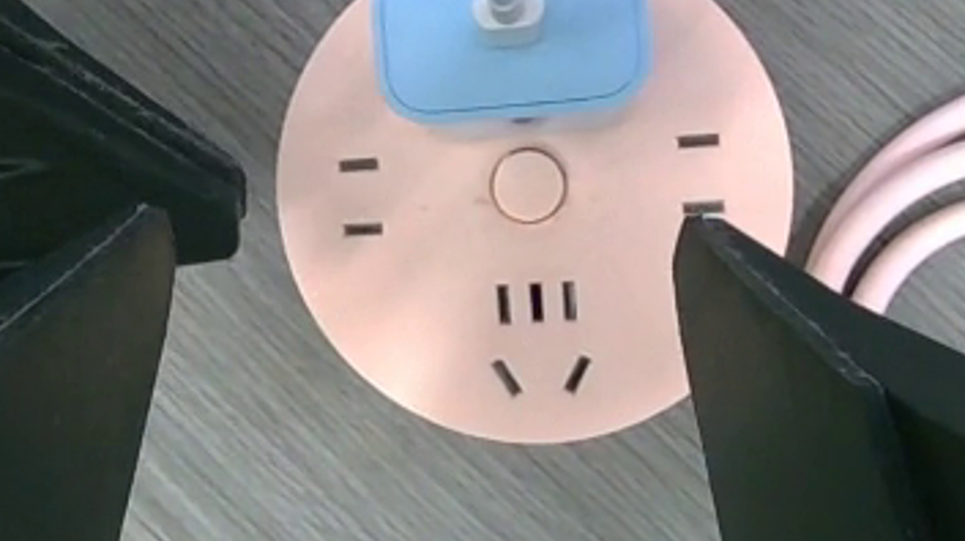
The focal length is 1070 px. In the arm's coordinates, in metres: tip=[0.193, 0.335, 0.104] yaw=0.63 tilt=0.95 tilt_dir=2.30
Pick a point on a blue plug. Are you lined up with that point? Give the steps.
Blue plug: pixel (444, 75)
Going straight down, the gripper lands at: (467, 229)
Gap right in the image ≈ 0.001 m
Gap up in the image ≈ 0.025 m
Image right, in the arm's axes = (cos(yaw), sin(yaw)) = (cos(0.63), sin(0.63)) = (0.808, 0.589)
Image up, in the arm's axes = (-sin(yaw), cos(yaw)) = (-0.589, 0.808)
Move = gap right × image right + gap up × image up = 0.001 × (0.808, 0.589) + 0.025 × (-0.589, 0.808) = (-0.014, 0.021) m
New position = tip + move = (0.193, 0.335) + (-0.014, 0.021) = (0.179, 0.356) m
Distance to move = √((-0.014)² + 0.021²) = 0.025 m
Lined up (within 0.02 m)? 0.025 ≥ 0.02, so no
